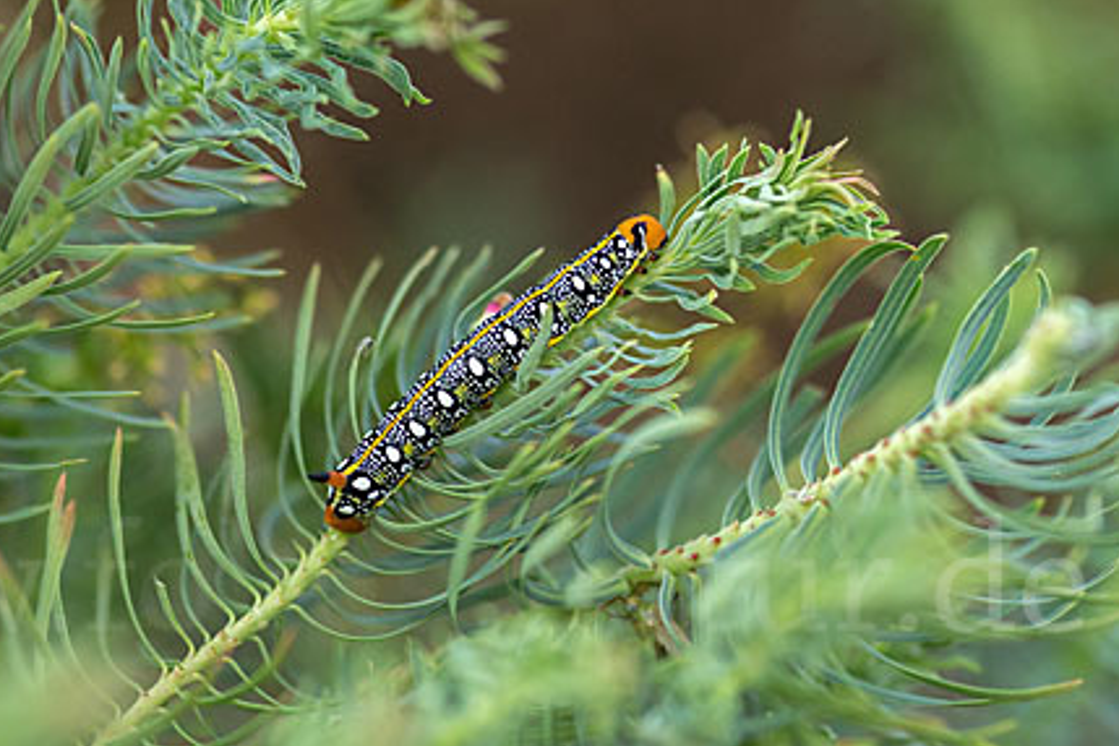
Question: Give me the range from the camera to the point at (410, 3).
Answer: 23.8cm

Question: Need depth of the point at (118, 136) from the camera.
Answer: 27.3cm

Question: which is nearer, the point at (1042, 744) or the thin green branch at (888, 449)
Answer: The thin green branch at (888, 449)

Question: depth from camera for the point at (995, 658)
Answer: 35.9cm

